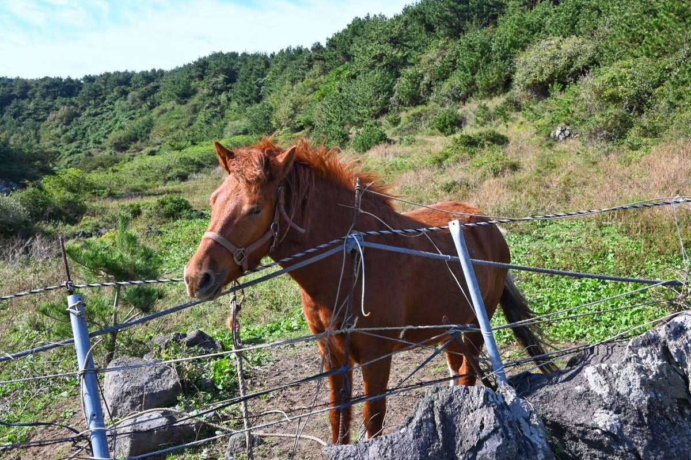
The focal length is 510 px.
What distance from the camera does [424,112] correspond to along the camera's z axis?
30.5 m

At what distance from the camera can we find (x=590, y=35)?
24.2 metres

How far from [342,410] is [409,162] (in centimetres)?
1673

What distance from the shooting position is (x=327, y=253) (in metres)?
2.78

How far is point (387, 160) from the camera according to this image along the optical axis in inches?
830

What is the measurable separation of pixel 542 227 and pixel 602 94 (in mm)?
9220

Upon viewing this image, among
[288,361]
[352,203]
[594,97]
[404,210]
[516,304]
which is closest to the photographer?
[352,203]

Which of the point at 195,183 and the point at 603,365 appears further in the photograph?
the point at 195,183

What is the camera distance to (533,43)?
28625mm

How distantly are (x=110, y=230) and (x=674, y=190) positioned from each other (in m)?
17.3

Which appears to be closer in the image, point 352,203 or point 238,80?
point 352,203

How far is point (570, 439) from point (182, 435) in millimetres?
3506

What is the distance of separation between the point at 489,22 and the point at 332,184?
42.1 metres

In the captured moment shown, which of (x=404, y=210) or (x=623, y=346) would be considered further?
(x=404, y=210)

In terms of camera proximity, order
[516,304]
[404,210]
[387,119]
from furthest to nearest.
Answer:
[387,119], [404,210], [516,304]

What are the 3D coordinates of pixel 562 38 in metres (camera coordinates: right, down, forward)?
(10.96, -9.68, 25.83)

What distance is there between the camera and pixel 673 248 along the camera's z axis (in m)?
7.34

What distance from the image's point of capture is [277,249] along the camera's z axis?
297 cm

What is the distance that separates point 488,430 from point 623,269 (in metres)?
6.10

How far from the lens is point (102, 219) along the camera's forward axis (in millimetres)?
21203

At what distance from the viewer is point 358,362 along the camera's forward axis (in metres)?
3.12

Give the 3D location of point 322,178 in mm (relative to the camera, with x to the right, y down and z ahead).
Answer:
(-144, -319, 3158)

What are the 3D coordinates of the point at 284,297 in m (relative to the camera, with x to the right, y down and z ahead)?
(-1.08, 1.19, 8.99)
